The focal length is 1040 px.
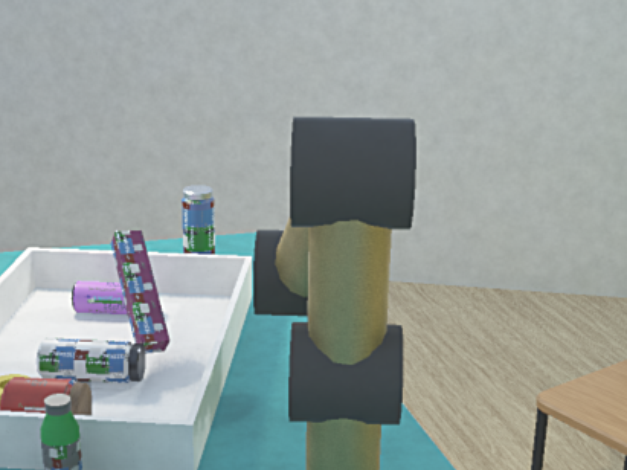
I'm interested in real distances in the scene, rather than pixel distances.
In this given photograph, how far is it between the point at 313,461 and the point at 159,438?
23.2 cm

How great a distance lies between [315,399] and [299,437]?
32.4 cm

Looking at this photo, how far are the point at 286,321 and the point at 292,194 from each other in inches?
30.58

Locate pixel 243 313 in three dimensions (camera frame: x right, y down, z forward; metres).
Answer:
(-0.117, 0.131, 1.715)

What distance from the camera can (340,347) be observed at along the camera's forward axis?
1054 millimetres

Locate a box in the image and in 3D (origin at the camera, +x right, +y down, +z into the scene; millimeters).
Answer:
(139, 290), at (-262, 84, 1554)

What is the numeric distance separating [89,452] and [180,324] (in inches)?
18.11

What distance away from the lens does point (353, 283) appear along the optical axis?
1025 mm

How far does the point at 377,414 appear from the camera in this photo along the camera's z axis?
1.071 meters

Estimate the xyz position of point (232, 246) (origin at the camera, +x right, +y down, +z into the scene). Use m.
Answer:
(-0.163, 0.023, 2.085)

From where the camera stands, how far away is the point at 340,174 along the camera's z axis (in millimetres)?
973

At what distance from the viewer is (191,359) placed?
1.581 meters

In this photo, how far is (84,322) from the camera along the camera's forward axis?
170.4 centimetres

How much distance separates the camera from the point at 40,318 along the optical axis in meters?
1.719

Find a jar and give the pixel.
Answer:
[199, 220]

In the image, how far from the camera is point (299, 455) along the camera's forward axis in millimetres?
1326

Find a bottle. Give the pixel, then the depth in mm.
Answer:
(61, 441), 1193 mm
